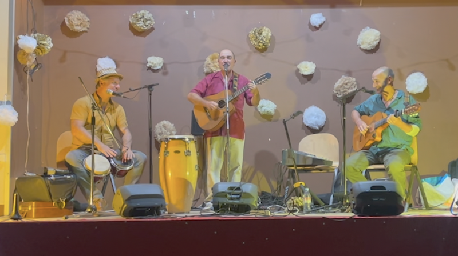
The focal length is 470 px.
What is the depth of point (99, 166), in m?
4.14
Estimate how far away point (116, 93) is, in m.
4.11
